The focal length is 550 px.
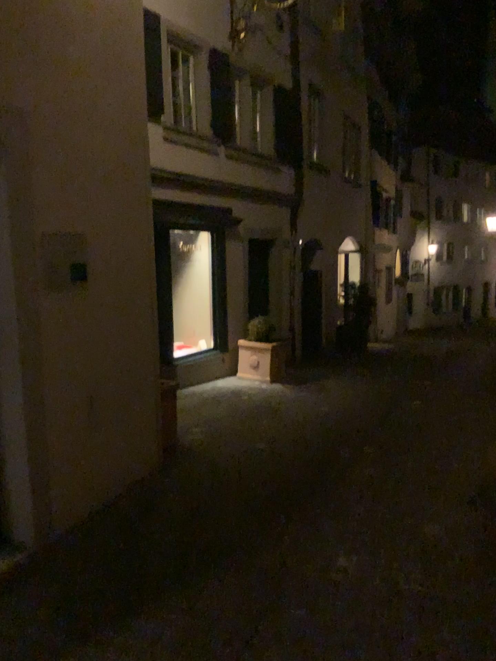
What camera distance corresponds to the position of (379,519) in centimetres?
356

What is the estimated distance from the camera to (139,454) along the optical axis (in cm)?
404

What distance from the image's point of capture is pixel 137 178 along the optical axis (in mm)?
3891

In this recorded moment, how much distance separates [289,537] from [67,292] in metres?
1.96

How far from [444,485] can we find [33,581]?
286 centimetres

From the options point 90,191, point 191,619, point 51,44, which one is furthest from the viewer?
point 90,191

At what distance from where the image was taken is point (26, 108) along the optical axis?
2.81 meters

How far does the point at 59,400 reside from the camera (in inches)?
123

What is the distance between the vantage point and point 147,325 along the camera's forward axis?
13.3ft

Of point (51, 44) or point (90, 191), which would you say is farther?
point (90, 191)

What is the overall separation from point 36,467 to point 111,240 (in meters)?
1.48

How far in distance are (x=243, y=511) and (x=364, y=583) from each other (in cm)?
106

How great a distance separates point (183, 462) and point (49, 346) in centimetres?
201

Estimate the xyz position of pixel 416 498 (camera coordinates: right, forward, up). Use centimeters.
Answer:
(119, 388, -123)

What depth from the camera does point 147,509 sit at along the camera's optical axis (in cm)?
364

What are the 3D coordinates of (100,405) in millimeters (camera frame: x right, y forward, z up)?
(-932, 3525, -524)

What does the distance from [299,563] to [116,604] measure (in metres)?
1.00

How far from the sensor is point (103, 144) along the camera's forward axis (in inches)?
137

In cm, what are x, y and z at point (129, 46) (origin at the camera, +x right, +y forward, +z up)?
(-80, 376, 188)

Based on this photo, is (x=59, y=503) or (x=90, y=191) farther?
(x=90, y=191)

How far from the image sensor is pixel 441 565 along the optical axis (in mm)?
2965

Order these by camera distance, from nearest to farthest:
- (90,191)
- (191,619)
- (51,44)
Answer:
(191,619) < (51,44) < (90,191)
